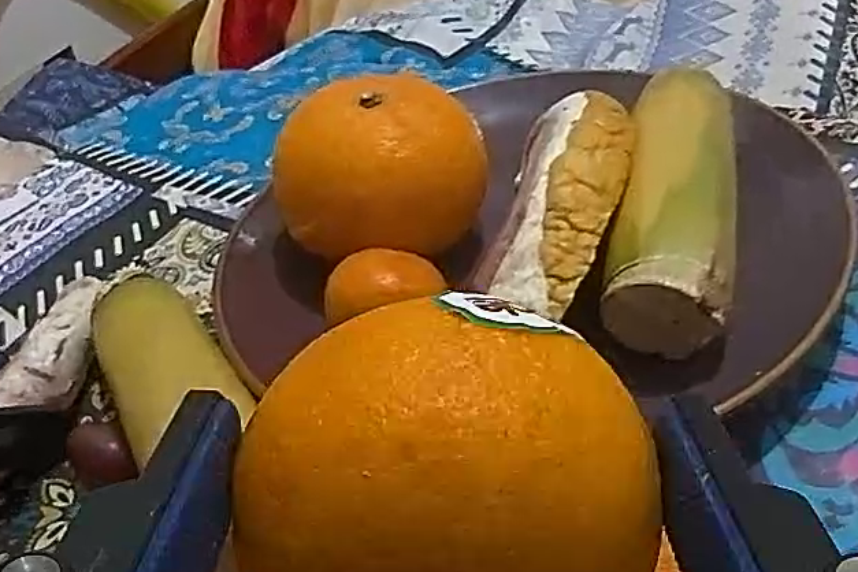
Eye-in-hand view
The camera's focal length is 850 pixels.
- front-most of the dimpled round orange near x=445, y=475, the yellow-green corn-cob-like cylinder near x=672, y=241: the dimpled round orange
